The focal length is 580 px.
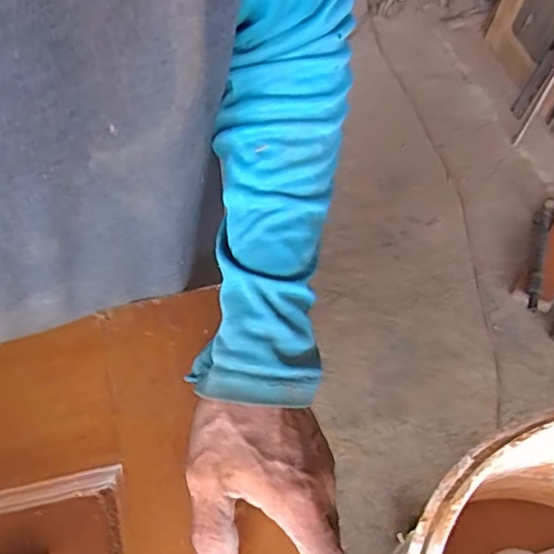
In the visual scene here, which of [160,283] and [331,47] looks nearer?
[331,47]

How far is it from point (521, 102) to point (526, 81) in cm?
5.7

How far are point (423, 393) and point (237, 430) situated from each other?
3.396 feet

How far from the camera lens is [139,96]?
0.27 meters

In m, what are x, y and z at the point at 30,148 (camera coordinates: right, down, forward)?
(-0.106, -0.055, 0.248)

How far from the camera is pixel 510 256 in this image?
1.50 metres

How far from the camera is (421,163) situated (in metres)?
1.76

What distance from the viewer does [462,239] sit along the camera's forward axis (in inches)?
61.87

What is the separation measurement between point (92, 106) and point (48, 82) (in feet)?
0.10

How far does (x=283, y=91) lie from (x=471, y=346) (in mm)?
1152

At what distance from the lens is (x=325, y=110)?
1.221ft

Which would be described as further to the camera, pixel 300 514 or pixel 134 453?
pixel 134 453

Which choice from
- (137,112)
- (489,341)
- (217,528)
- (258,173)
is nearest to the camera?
(137,112)

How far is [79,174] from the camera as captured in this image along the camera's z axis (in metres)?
0.28

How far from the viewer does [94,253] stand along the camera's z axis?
13.64 inches

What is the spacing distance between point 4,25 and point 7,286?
0.581 feet

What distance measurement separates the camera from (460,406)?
1273mm

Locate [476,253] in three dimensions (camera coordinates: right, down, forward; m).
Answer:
(0.505, -0.055, 1.539)

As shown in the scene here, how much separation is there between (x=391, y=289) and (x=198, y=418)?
47.62 inches

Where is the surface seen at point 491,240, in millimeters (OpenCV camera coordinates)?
(541, -87, 1538)

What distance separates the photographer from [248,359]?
1.109 feet

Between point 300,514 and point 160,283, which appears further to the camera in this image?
point 160,283

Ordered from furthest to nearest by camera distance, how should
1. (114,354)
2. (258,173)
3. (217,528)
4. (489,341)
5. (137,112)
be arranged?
1. (489,341)
2. (114,354)
3. (258,173)
4. (217,528)
5. (137,112)
